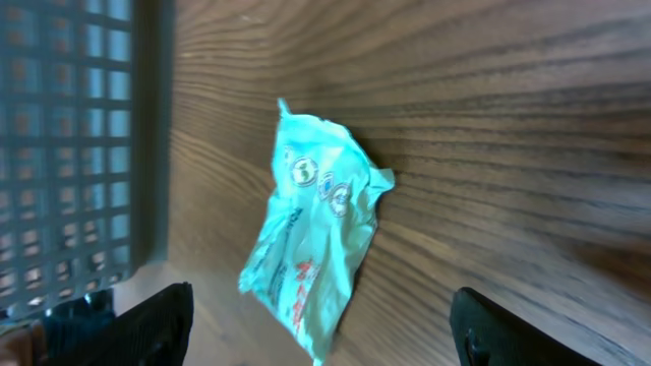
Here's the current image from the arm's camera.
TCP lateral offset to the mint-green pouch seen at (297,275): 1.3 centimeters to the left
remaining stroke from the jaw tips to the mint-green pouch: 5.7 centimeters
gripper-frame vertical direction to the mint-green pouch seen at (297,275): down
